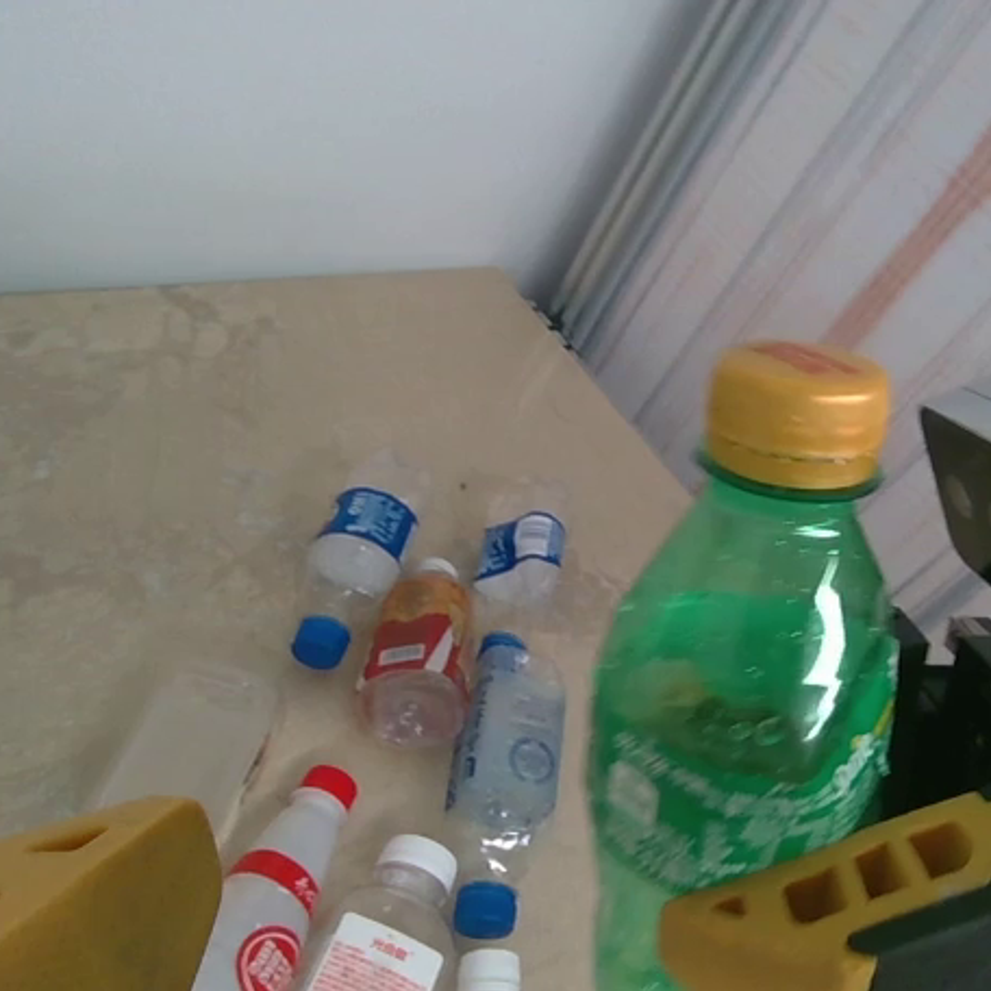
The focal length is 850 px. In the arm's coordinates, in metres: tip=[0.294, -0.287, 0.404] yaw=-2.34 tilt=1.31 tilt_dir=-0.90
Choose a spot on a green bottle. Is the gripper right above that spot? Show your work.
Green bottle: pixel (748, 653)
Spot straight below the gripper: below the image
Error right in the image ≈ 0.030 m
Error up in the image ≈ 0.044 m
Image right, in the arm's axes = (cos(yaw), sin(yaw)) = (cos(-2.34), sin(-2.34)) = (-0.696, -0.718)
Image up, in the arm's axes = (-sin(yaw), cos(yaw)) = (0.718, -0.696)
Move = error right × image right + error up × image up = 0.030 × (-0.696, -0.718) + 0.044 × (0.718, -0.696) = (0.011, -0.052) m
Goal = tip + move = (0.294, -0.287) + (0.011, -0.052) = (0.305, -0.339) m
Distance to move = √(0.011² + (-0.052)²) = 0.053 m
Lined up (within 0.02 m)? 0.053 ≥ 0.02, so no
